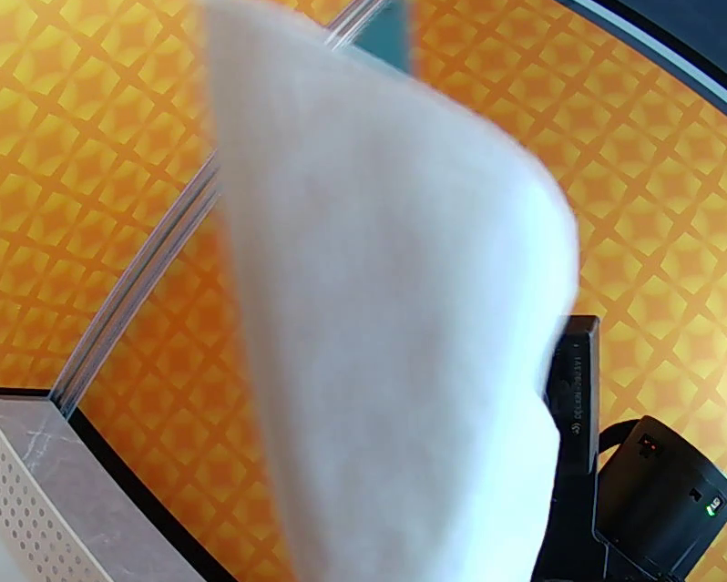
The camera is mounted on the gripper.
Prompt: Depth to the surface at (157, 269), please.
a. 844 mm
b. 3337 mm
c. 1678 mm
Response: a

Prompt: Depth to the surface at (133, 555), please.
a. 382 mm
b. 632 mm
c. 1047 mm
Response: b

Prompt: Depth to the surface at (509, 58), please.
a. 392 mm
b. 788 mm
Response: b

